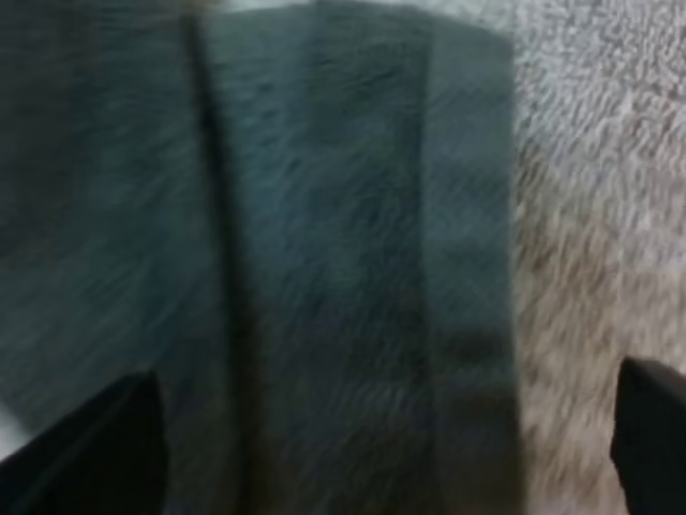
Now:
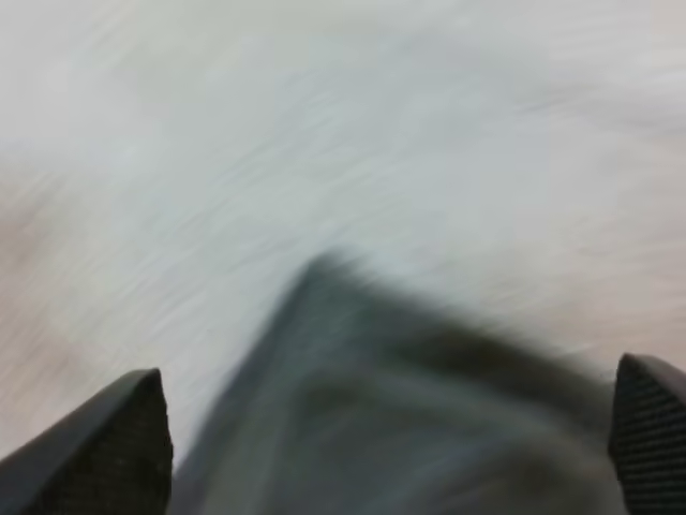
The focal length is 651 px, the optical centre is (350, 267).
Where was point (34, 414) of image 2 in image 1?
out of view
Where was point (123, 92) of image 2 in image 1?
out of view
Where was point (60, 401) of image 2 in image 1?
out of view
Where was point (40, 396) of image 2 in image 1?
out of view
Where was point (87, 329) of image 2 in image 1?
out of view
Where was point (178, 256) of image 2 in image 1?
out of view
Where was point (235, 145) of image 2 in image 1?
out of view
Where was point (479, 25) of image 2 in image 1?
out of view
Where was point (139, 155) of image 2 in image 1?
out of view
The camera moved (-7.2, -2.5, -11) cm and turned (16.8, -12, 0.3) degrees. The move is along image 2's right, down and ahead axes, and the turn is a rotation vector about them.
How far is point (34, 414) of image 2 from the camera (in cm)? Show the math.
Match in image 1: out of view, so can't triangulate
Depth ≈ 37.2 cm
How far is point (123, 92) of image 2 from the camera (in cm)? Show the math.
Match in image 1: out of view, so can't triangulate
Depth ≈ 39.4 cm
